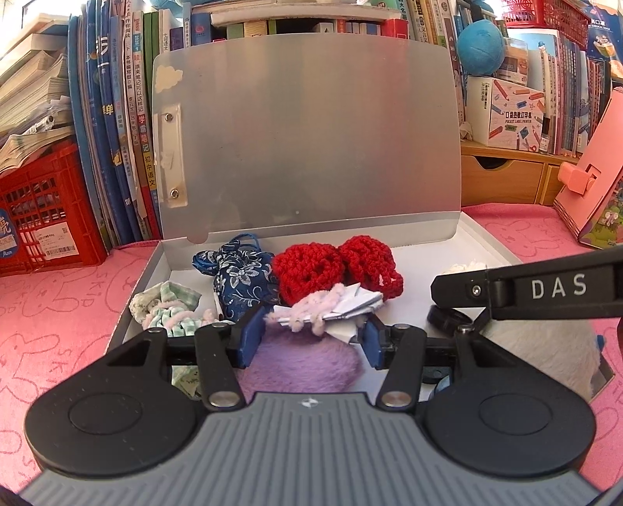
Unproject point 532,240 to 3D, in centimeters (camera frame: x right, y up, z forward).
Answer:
(28.1, 0.6, 29.2)

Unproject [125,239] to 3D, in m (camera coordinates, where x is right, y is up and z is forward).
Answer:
(-0.217, 0.006, 0.292)

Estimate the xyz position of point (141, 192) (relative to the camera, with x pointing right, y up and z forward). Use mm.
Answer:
(-181, 56, 271)

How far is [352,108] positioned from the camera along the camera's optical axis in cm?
26.1

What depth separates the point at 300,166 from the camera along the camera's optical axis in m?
0.270

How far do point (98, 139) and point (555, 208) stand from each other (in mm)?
632

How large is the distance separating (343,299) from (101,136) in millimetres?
284

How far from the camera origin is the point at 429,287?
0.226 m

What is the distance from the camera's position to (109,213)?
26.9 centimetres

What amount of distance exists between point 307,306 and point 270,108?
19.6cm

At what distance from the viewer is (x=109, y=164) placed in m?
0.247

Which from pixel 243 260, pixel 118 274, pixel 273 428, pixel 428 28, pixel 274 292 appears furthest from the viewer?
pixel 428 28

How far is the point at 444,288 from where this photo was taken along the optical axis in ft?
0.501

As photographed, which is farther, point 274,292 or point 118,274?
point 118,274

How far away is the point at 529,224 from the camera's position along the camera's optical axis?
0.327 m

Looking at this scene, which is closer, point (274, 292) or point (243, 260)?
point (274, 292)

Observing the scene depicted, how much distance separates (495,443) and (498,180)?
393 mm

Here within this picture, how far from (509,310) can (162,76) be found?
0.319 meters

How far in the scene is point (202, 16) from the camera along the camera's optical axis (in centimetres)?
21.5

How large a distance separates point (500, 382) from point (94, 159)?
0.351m

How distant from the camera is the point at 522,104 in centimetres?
29.3

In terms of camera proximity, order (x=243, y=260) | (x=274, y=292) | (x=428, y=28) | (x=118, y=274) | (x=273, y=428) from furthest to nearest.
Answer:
(x=428, y=28) → (x=118, y=274) → (x=243, y=260) → (x=274, y=292) → (x=273, y=428)

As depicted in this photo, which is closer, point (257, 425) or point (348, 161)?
point (257, 425)
